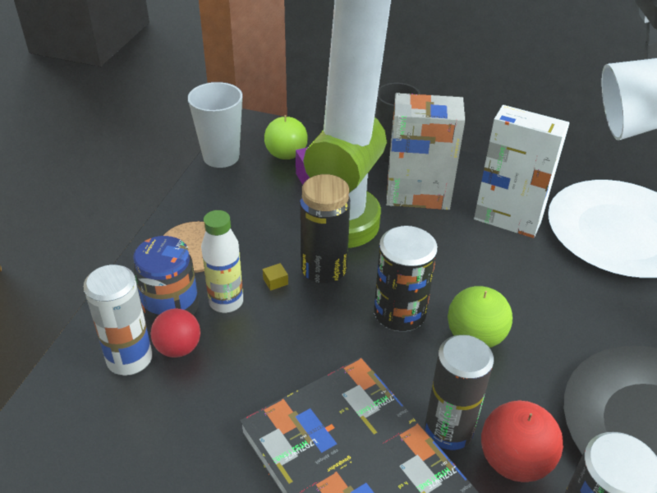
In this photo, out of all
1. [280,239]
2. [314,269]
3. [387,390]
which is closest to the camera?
[387,390]

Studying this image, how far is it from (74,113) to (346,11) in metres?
2.231

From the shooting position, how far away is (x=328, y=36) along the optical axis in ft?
4.743

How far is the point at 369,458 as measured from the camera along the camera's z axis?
0.746m

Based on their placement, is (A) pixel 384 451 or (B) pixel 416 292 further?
(B) pixel 416 292

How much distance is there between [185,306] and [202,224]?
0.182 metres

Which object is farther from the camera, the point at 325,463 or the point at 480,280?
the point at 480,280

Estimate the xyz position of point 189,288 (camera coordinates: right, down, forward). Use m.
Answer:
(-0.167, 0.051, 0.876)

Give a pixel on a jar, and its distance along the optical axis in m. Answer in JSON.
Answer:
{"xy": [165, 276], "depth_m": 0.841}

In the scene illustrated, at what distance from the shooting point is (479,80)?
55.39 inches

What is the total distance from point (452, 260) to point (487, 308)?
165 millimetres

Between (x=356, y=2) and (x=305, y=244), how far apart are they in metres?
0.300

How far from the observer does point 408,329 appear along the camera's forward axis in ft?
2.936

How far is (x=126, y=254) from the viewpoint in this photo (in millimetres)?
993

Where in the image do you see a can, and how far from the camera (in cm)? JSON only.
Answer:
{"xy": [404, 278], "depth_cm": 83.3}

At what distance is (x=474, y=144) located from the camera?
150.4cm

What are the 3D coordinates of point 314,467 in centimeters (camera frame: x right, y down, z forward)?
(-1.5, 22.3, 73.8)

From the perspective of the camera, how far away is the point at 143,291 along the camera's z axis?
0.863 metres

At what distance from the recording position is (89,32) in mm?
2938
